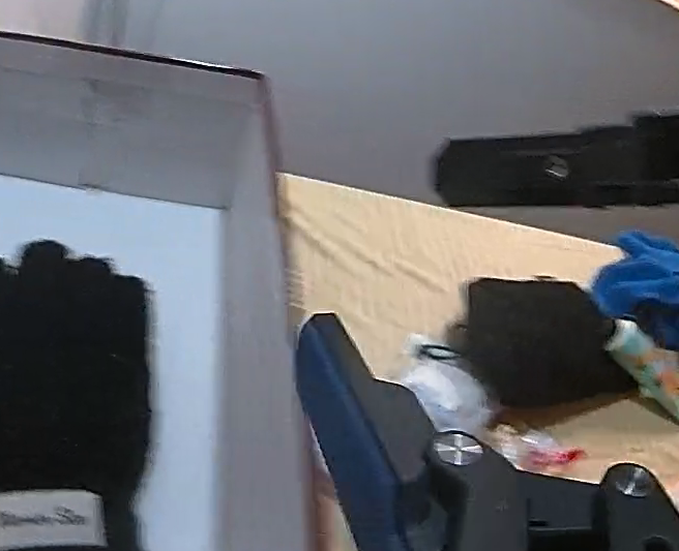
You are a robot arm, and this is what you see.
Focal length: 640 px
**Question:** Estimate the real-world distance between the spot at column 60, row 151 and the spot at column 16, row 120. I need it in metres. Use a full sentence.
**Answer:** Between the spot at column 60, row 151 and the spot at column 16, row 120, the distance is 0.033 m.

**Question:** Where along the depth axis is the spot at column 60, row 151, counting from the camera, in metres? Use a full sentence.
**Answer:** The estimated depth of the spot at column 60, row 151 from the camera is 0.350 m.

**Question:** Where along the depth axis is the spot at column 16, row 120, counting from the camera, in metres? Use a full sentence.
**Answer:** Relative to the camera, the spot at column 16, row 120 sits at a depth of 0.331 m.

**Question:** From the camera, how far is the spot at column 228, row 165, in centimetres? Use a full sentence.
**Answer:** The spot at column 228, row 165 is at a depth of 37.8 cm.

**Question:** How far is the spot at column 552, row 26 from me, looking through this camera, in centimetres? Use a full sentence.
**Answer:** The spot at column 552, row 26 appears at a camera distance of 74.5 cm.

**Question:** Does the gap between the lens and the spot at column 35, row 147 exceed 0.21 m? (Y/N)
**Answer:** Y

